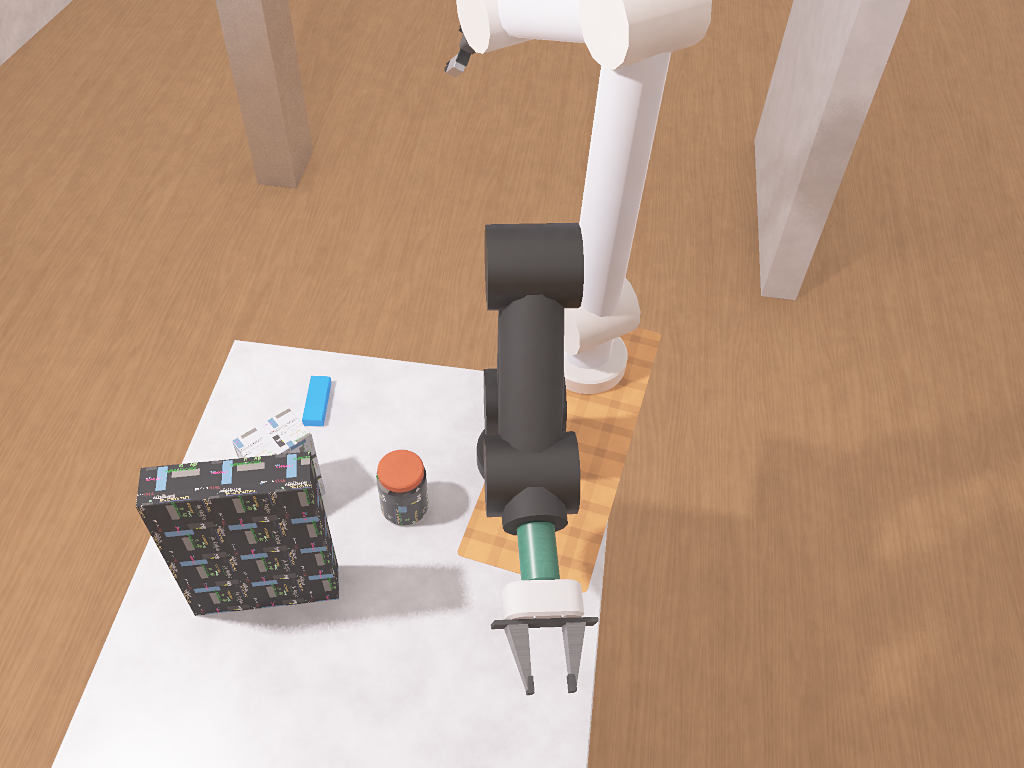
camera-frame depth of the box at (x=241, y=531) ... 1.17 metres
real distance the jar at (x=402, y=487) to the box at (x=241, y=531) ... 0.25 metres
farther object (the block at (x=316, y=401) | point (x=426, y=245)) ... point (x=426, y=245)
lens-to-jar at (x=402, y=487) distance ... 1.35 metres
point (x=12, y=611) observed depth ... 2.27 metres
